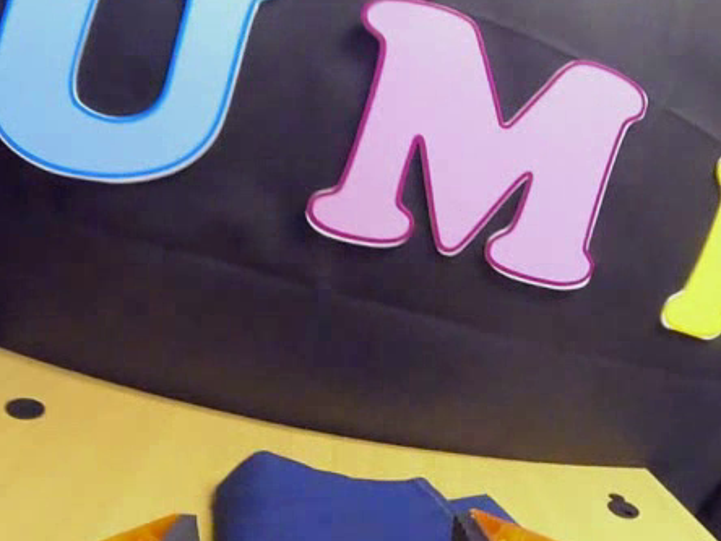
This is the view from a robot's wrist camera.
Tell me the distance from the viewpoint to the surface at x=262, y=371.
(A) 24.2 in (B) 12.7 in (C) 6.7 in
A
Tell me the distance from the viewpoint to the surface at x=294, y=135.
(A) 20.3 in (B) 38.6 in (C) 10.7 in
A
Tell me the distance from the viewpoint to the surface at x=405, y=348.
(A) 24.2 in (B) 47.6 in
A
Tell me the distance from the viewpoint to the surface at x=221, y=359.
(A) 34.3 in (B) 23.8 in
B
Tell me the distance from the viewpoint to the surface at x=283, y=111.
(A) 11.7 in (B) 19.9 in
B
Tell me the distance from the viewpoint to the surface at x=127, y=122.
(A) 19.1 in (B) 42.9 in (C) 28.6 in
A
